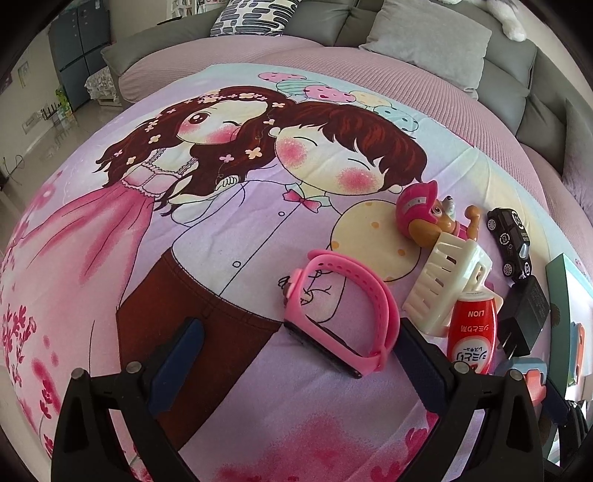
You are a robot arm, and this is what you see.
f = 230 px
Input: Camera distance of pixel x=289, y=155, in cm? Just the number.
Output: 16.4
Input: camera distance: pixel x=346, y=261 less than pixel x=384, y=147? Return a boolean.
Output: true
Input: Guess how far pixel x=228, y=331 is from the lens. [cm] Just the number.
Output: 10.5
